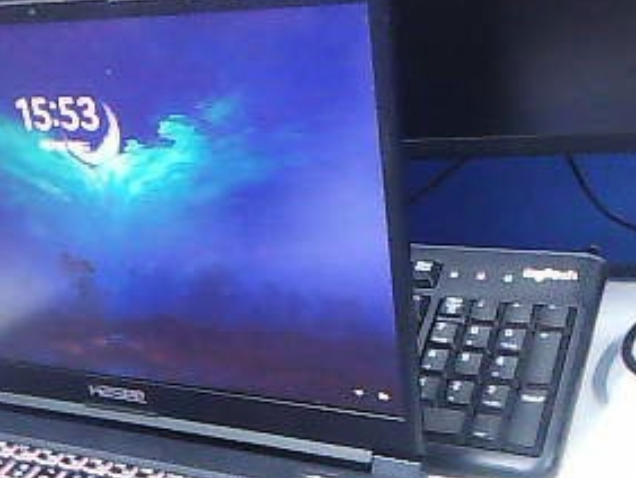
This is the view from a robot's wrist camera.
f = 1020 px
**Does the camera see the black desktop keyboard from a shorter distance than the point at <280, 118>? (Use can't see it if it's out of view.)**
No

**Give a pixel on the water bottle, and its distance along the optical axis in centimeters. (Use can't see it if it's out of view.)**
can't see it

